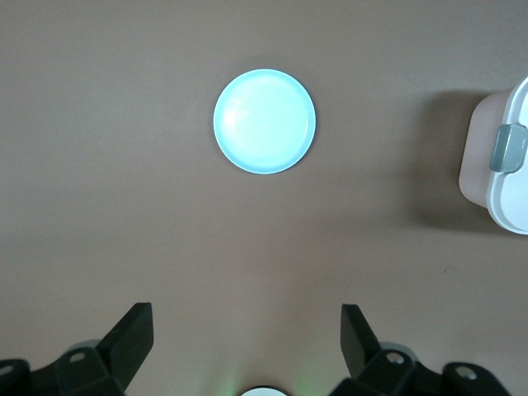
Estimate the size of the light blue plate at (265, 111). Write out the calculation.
Real span ≈ 18.5 cm
Edge pixels: (264, 69), (264, 173)
Span in pixels = 173 − 69 = 104 px
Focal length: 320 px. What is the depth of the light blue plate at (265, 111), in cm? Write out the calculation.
Depth = focal length × real span / span in pixels = 320 × 18.5 / 104 = 56.9 cm
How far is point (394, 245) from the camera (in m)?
0.627
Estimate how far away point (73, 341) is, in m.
0.705
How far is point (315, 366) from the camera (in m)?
0.687
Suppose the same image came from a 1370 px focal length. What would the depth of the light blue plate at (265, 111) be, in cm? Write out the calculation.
Depth = focal length × real span / span in pixels = 1370 × 18.5 / 104 = 243.7 cm
